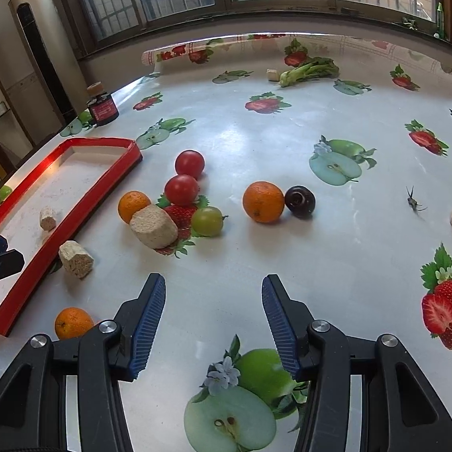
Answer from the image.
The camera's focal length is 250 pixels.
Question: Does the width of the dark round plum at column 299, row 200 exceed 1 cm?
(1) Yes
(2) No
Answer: 1

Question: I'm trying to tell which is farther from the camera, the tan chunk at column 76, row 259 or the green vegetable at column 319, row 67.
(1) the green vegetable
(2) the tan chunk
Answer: 1

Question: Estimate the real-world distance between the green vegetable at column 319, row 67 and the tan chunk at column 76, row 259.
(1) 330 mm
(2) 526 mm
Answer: 2

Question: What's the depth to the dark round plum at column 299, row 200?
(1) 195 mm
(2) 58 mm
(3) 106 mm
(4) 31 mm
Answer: 1

